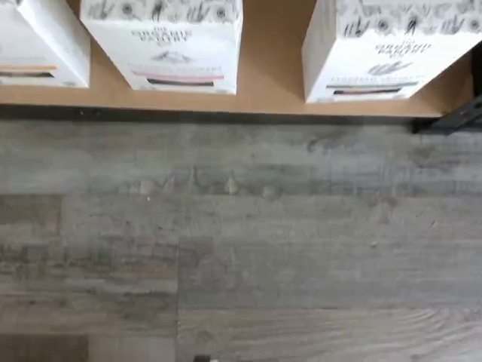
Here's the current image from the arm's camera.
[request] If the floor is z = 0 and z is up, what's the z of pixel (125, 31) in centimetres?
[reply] 23.5 centimeters.
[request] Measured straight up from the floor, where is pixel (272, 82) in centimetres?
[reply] 7.1 centimeters.
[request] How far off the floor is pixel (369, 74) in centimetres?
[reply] 17.0 centimeters.
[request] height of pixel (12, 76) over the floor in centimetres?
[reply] 10.4 centimeters.
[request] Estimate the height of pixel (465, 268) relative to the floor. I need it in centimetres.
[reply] 0.0 centimeters.
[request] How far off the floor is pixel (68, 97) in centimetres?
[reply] 7.0 centimeters.
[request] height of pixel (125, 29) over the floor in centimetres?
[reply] 23.8 centimeters.
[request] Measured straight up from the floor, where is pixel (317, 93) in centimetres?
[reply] 11.0 centimeters.
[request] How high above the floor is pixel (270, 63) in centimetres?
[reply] 7.2 centimeters.
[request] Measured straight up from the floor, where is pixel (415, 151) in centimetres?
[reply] 0.0 centimeters.
